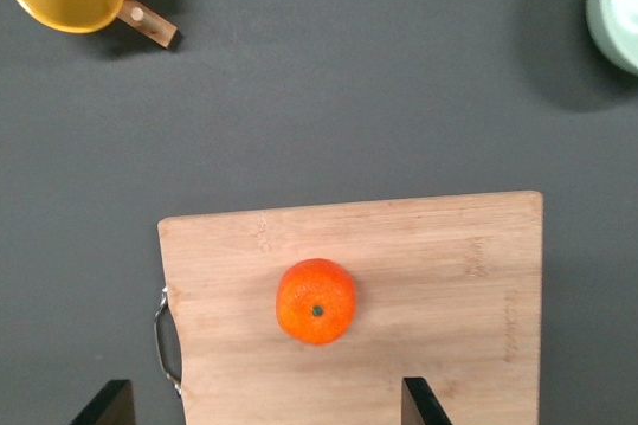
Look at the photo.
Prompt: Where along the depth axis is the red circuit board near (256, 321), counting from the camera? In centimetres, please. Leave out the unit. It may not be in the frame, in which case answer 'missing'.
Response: missing

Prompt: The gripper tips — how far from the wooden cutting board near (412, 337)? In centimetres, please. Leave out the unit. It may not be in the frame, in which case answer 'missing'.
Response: 27.3

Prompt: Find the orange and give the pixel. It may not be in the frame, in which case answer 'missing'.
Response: (317, 301)

